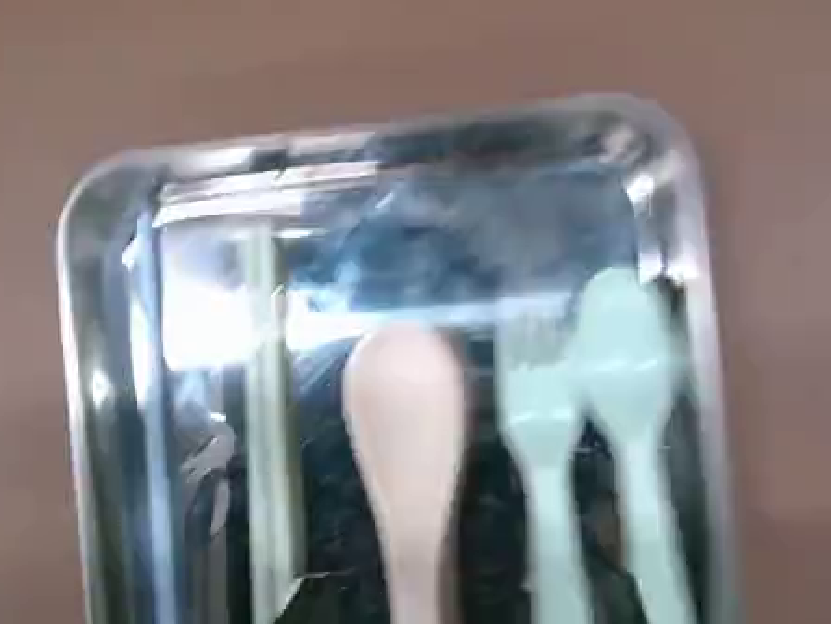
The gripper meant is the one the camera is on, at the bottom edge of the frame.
Can you tell how far the thin chopsticks at <262, 435> is from the camera?
24.7 cm
you're the gripper. is the spoons at <409, 454> less than 4 cm from your fingertips?
No
How far is the thin chopsticks at <262, 435> laterally from where the fingertips are?
Left 7.7 cm
